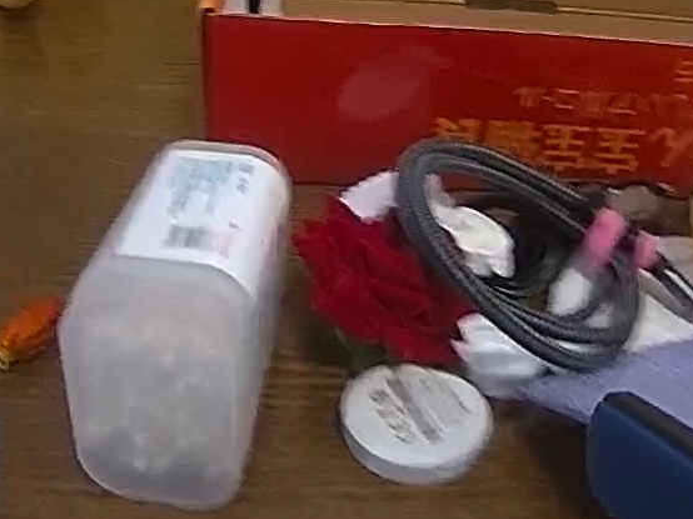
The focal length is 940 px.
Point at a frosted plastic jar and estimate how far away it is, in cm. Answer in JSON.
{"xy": [175, 325], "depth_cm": 20.4}
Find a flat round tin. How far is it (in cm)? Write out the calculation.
Location: (415, 422)
Edges: (338, 406), (487, 444)
Size in the image = √((487 - 338)² + (444 - 406)²) = 154 px
True size ≈ 4.2 cm
Depth = focal length · true size / size in the image = 940 · 4.2 / 154 = 25.6 cm
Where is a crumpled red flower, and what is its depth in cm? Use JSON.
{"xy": [375, 288], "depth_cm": 25.7}
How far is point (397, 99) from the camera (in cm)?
34.2
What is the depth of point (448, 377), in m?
0.259
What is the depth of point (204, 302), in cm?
20.6
